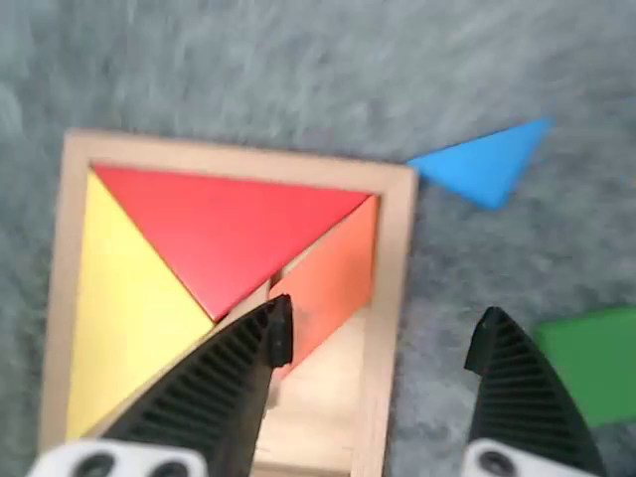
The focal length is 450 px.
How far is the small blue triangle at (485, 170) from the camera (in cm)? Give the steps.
Real span ≈ 2.4 cm
Edges: (476, 139), (497, 207)
Apparent span = √((497 - 476)² + (207 - 139)²) = 71 px
Distance from the camera = focal length · real span / apparent span = 450 · 2.4 / 71 = 15.2 cm
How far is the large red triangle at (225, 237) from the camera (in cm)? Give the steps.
Real span ≈ 4.9 cm
Edges: (217, 320), (232, 179)
Apparent span = √((232 - 217)² + (320 - 179)²) = 142 px
Distance from the camera = focal length · real span / apparent span = 450 · 4.9 / 142 = 15.5 cm
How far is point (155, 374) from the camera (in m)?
0.15
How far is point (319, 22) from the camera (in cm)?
15.8
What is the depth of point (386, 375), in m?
0.15
